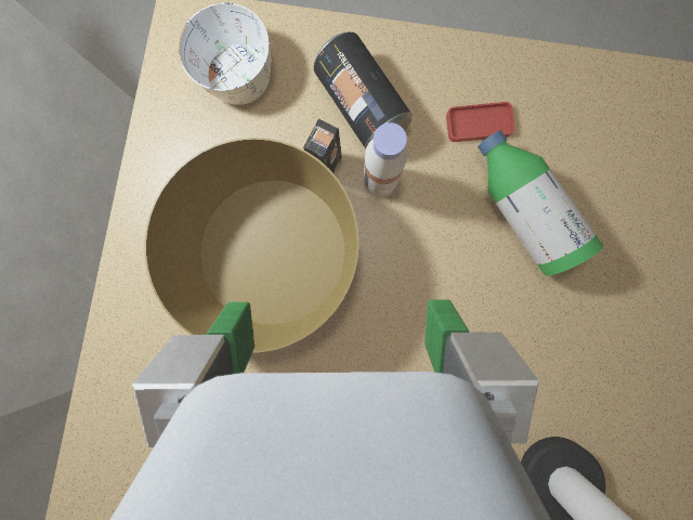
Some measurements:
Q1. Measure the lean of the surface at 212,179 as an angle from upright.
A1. Roughly 10°

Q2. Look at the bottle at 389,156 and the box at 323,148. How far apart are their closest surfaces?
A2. Roughly 3.5 centimetres

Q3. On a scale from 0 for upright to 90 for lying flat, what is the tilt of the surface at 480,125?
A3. Roughly 90°

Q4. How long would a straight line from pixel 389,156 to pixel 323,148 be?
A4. Roughly 7.9 centimetres

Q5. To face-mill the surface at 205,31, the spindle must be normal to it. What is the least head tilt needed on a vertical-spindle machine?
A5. Roughly 78°

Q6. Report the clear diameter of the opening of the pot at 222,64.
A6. Roughly 10.2 centimetres

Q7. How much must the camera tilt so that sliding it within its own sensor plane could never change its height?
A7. Roughly 4°

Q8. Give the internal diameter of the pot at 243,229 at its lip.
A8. Roughly 21.0 centimetres

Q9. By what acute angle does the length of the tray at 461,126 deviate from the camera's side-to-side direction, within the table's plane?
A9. Roughly 5°

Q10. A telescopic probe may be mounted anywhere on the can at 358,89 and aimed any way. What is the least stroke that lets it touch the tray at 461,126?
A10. Roughly 5.3 centimetres

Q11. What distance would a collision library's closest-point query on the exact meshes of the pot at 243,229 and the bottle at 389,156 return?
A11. Roughly 3.4 centimetres

